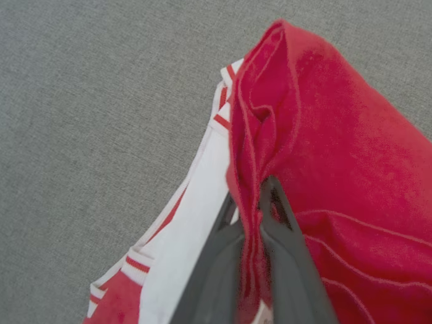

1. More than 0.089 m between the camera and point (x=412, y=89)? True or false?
true
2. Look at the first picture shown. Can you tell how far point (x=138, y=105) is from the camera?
0.206 m
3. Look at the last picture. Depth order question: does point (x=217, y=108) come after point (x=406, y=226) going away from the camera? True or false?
true
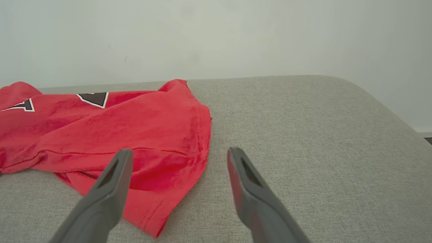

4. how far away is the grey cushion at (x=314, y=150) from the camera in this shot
0.303 m
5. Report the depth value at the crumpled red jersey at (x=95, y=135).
0.256 m
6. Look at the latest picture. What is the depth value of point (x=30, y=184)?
0.237 m
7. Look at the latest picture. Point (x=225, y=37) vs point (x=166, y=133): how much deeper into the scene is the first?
0.336 m
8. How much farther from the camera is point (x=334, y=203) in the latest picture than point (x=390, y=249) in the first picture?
0.106 m
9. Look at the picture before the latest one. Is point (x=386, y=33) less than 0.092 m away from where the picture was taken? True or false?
false
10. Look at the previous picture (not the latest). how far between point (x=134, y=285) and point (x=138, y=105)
0.110 m
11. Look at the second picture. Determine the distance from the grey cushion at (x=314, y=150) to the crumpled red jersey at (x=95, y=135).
0.259 m
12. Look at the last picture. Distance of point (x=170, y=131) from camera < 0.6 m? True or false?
true
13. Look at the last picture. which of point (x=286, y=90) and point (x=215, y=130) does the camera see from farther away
point (x=286, y=90)
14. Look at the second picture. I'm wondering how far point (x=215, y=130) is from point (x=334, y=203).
0.160 m
